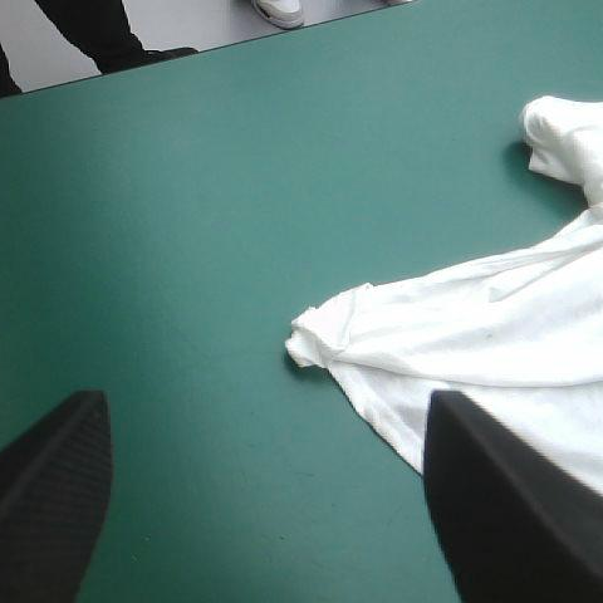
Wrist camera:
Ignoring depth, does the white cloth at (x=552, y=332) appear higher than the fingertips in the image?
yes
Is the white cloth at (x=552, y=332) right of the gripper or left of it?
right
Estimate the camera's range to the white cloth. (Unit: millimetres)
475 millimetres
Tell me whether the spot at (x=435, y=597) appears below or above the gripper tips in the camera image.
below
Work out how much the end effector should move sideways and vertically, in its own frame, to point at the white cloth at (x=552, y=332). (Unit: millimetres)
right by 218 millimetres and down by 140 millimetres
